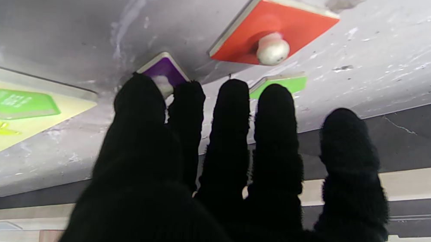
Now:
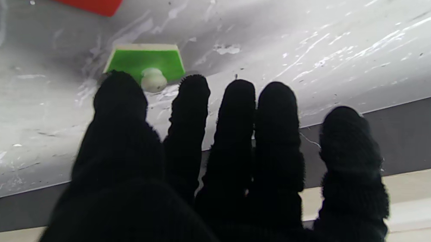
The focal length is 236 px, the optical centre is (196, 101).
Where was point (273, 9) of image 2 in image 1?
[388, 42]
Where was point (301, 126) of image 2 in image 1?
[389, 112]
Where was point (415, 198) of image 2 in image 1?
out of view
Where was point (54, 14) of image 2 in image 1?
[235, 68]
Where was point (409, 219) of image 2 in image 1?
out of view
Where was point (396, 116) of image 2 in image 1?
out of view
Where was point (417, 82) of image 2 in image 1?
out of view
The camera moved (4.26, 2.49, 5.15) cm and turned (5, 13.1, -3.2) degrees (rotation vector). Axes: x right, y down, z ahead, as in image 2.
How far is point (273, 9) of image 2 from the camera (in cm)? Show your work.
Match in image 1: (388, 42)
Lens distortion: small
Without the rotation = (388, 42) rotated by (-5, -13.1, 3.2) degrees = (311, 78)
Shift in y = 78 - 9 = 69 px
Pixels from centre = 78 - 101 = -23 px
Depth = (focal length × move down - pixels from centre × move ahead) / shift = (236 × 2.49 - (-23) × 5.15) / 69 = (587.64 - (-118.45)) / 69 = 706.09 / 69 = 10.2 cm
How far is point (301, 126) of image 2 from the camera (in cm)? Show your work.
Match in image 1: (389, 112)
Lens distortion: small
Without the rotation = (389, 112) rotated by (-5, -13.1, 3.2) degrees = (312, 138)
Shift in y = 138 - 126 = 12 px
Pixels from centre = 138 - 101 = 37 px
Depth = (focal length × move down - pixels from centre × move ahead) / shift = (236 × 2.49 - 37 × 5.15) / 12 = (587.64 - 190.55) / 12 = 397.09 / 12 = 33.1 cm
